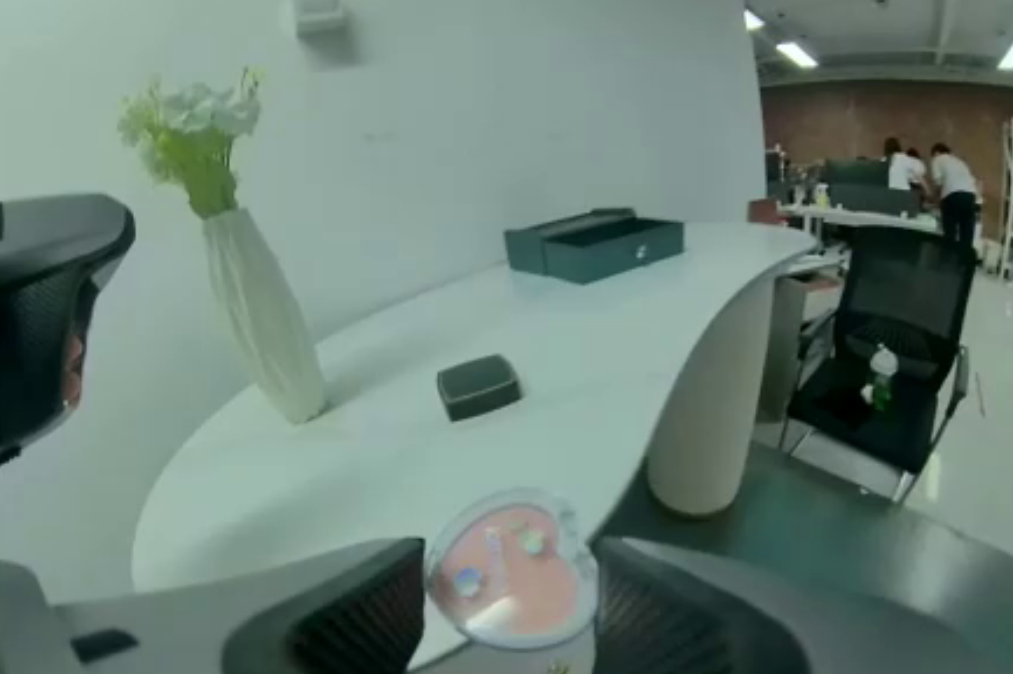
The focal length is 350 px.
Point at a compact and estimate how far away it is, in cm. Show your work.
Location: (480, 389)
Endpoints: (440, 399), (515, 374)
Apparent size = sqrt((515 - 440)^2 + (399 - 374)^2) = 79 px
Real size ≈ 6.5 cm
Distance from the camera = focal length * real size / apparent size = 350 * 6.5 / 79 = 28.8 cm
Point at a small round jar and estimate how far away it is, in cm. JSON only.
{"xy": [506, 600], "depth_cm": 10.3}
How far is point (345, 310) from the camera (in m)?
0.637
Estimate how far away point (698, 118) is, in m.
1.067
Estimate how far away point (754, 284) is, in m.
0.436
